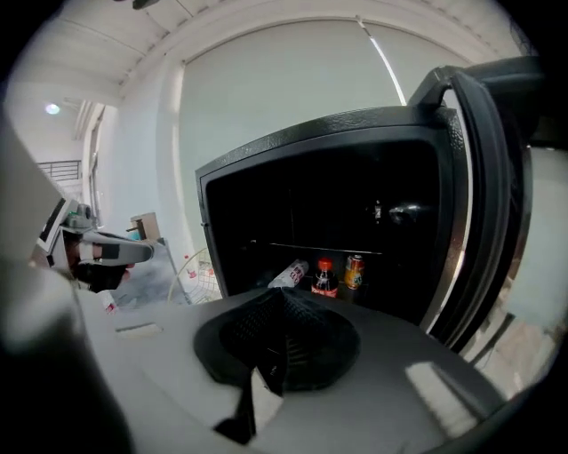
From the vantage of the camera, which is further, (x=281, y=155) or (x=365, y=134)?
(x=281, y=155)

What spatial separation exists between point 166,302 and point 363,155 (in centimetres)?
132.6

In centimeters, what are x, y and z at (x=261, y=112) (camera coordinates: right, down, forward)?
(-13.5, -71.9, 67.7)

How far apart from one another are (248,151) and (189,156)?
109.1 centimetres

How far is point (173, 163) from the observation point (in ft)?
2.83

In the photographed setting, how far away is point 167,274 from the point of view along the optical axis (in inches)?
31.63

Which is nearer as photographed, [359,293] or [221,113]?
[359,293]

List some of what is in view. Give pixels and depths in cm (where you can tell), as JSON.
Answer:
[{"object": "orange can", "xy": [355, 272], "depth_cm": 36.7}, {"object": "soda bottle", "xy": [324, 277], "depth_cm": 27.7}, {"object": "pale bottle", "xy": [289, 275], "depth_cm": 41.4}, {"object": "open black fridge", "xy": [268, 169], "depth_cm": 18.0}, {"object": "fridge door", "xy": [484, 204]}]

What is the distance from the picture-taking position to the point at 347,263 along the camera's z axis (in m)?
0.39

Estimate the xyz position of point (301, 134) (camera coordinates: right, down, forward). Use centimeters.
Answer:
(1.9, -9.6, 12.2)

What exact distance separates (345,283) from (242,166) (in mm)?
453

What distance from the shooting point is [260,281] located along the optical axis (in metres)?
0.36

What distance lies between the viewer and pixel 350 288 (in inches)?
15.36

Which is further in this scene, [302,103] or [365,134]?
[302,103]

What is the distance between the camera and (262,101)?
654 mm

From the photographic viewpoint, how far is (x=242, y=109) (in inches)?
27.15

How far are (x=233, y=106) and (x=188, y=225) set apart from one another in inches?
39.94

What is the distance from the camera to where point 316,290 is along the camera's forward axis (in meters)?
0.28
